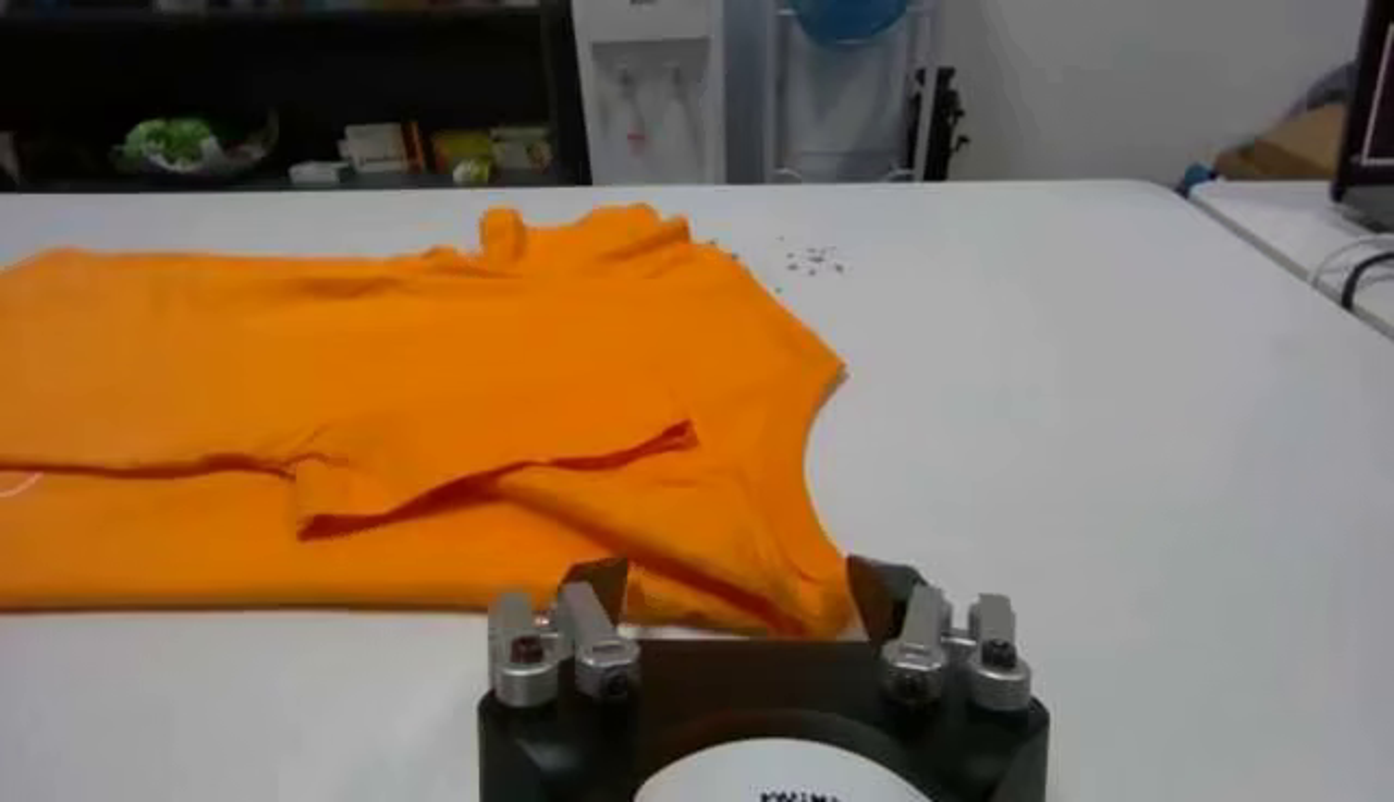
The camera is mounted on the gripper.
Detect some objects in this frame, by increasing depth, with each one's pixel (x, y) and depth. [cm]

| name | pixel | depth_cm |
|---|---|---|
| orange shirt | [438, 428] | 31.9 |
| cardboard box | [1305, 144] | 159.5 |
| small box | [306, 173] | 176.3 |
| small box | [528, 149] | 179.4 |
| small box | [371, 149] | 181.0 |
| white metal rack | [852, 110] | 182.1 |
| black shelf | [77, 79] | 187.4 |

